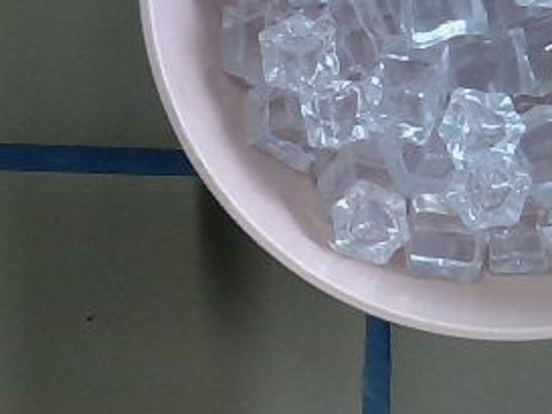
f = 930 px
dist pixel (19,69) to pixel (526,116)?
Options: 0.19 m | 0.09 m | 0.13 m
0.19 m
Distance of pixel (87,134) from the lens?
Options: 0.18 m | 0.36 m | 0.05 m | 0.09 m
0.36 m
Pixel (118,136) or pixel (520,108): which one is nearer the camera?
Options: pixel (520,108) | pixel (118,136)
pixel (520,108)
